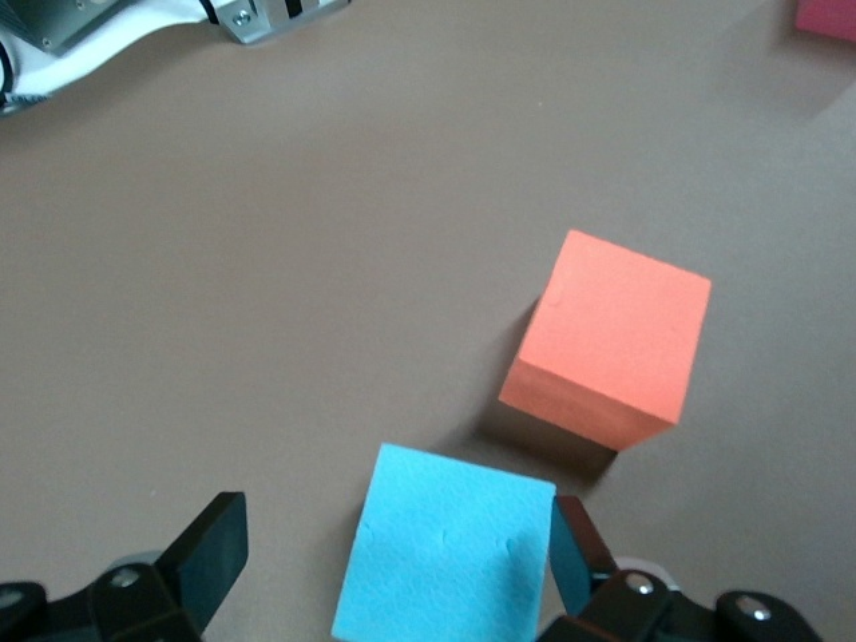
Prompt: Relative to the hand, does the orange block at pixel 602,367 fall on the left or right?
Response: Right.

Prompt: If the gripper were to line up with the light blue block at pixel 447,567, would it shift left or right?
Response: Right.

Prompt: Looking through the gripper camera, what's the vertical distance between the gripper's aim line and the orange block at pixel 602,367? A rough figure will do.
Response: Up: 5 cm.

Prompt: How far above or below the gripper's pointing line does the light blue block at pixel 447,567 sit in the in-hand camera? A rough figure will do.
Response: Down: 1 cm.

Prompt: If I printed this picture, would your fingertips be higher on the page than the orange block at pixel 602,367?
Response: No.

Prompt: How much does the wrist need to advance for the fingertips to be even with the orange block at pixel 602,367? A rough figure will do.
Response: 3 cm.

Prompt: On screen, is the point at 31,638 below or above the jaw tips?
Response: Below.

